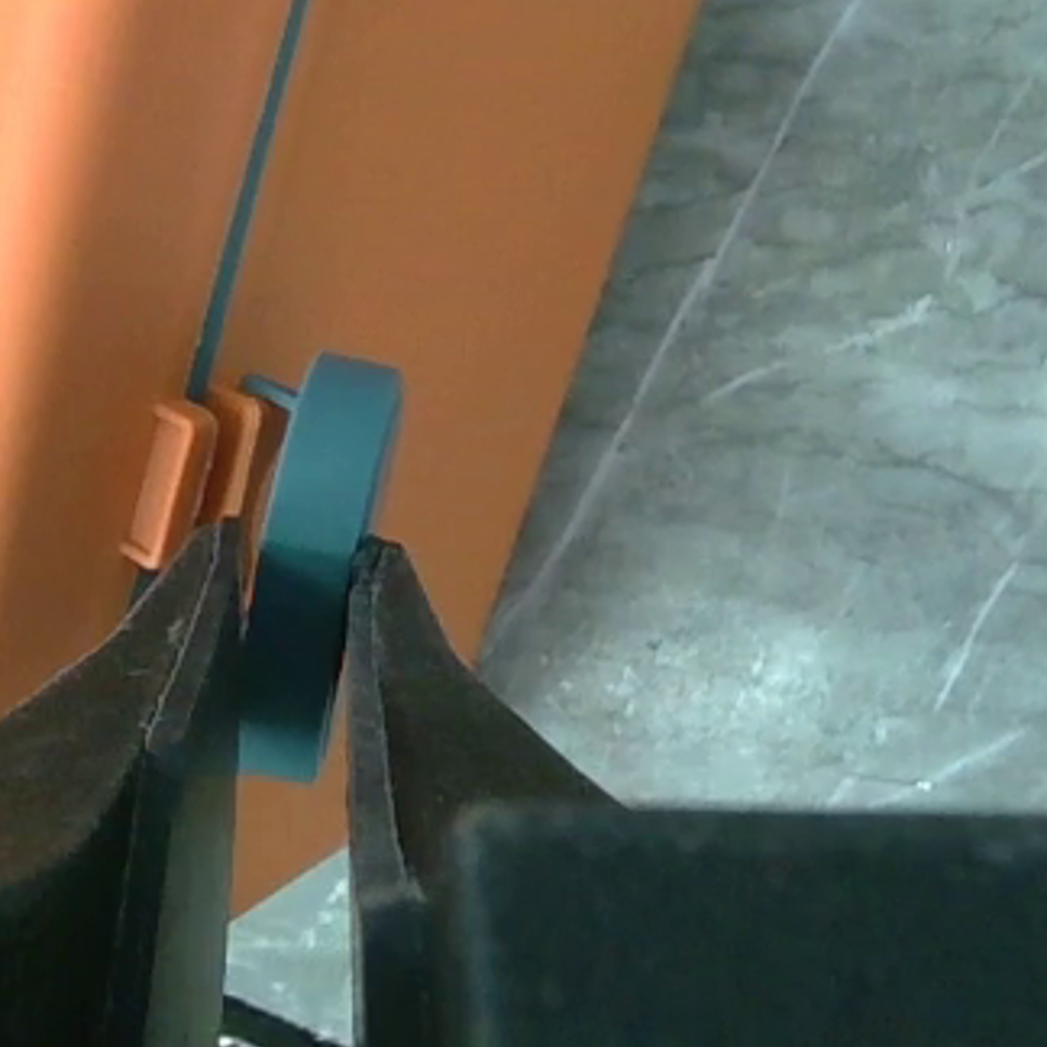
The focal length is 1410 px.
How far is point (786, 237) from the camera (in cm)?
26.8
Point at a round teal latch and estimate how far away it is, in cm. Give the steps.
Position in the image: (350, 395)
Endpoints: (319, 770), (323, 354)
Size in pixels = sqrt((323 - 319)^2 + (770 - 354)^2) = 416 px
Physical size: about 4.0 cm
Distance from the camera = focal length * physical size / size in pixels = 1410 * 4.0 / 416 = 13.6 cm
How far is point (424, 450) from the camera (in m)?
0.235
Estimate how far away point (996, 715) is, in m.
0.258
